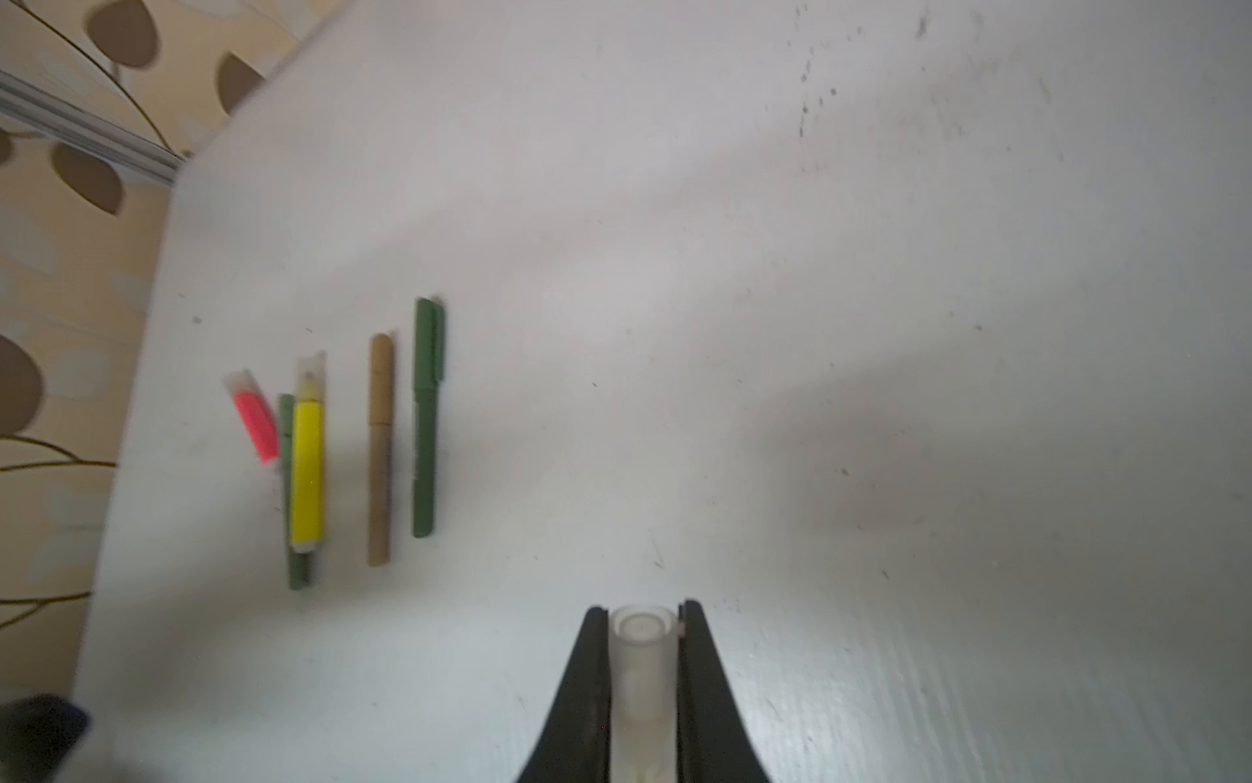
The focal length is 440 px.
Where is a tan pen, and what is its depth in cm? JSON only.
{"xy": [379, 448], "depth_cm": 27.4}
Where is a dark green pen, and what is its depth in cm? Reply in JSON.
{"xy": [425, 419], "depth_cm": 25.9}
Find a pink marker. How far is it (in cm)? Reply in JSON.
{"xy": [257, 423], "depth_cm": 34.3}
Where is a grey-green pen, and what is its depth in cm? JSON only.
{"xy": [291, 488], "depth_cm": 29.8}
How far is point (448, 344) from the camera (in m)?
0.273
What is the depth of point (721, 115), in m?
0.219
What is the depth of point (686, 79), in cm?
23.3
